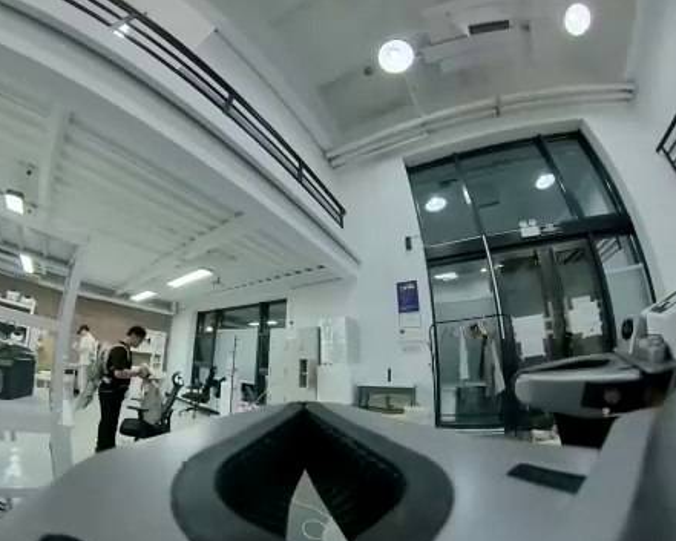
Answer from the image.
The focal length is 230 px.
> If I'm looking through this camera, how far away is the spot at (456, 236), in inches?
136.2 inches.
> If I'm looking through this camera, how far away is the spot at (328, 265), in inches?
124.8 inches.
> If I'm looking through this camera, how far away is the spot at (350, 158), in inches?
165.7 inches.
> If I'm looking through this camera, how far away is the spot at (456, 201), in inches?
143.7 inches.
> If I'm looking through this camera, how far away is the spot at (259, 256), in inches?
131.9 inches.
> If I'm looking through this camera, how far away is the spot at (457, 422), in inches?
101.6 inches.
